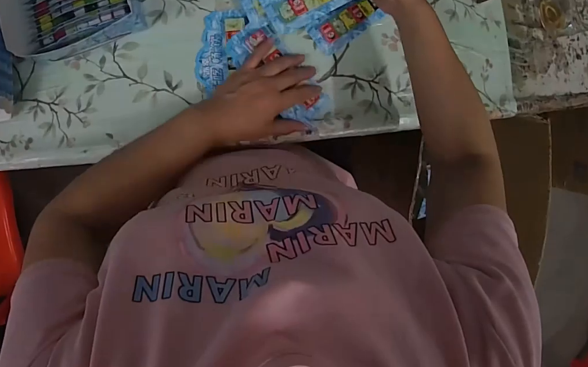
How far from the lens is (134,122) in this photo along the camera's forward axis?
421 mm

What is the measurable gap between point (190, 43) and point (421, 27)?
0.937 ft

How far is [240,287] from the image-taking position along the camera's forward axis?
0.721 ft

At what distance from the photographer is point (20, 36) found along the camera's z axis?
0.32 metres

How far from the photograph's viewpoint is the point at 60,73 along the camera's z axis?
0.39m

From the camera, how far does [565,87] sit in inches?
22.20

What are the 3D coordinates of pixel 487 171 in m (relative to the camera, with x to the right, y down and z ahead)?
(0.206, -0.006, 0.339)

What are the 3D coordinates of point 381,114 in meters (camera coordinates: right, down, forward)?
(0.123, -0.092, 0.480)

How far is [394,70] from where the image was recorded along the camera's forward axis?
480mm

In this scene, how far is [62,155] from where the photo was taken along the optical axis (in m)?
0.40

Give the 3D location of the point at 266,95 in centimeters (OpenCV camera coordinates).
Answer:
(-3.1, -10.1, 40.3)

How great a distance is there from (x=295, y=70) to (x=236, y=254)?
27.8cm

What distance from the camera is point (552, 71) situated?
546mm

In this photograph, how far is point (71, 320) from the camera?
0.18 meters
